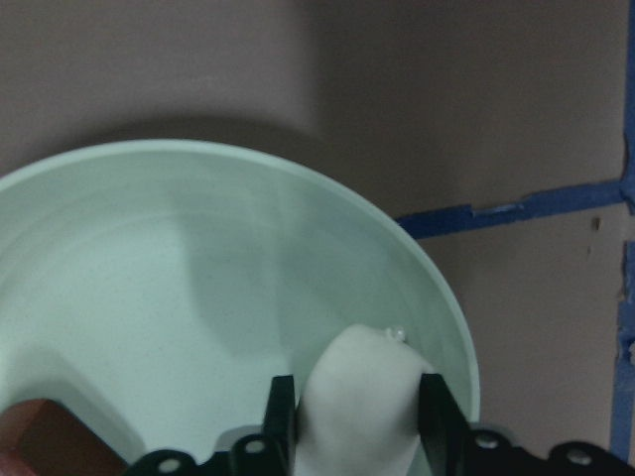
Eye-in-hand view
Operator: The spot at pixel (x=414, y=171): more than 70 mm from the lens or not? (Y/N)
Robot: Y
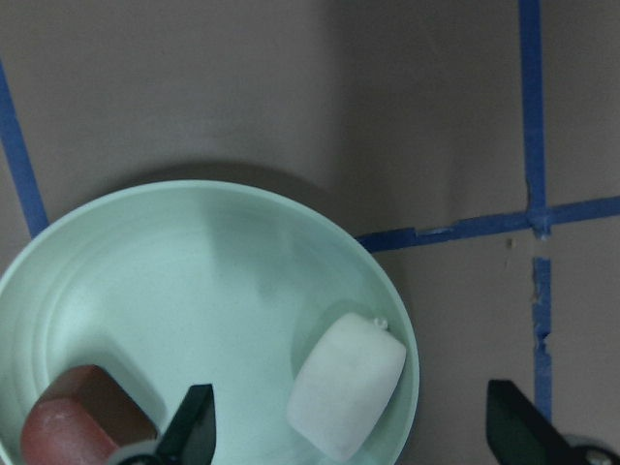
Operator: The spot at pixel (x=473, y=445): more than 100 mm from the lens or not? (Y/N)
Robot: Y
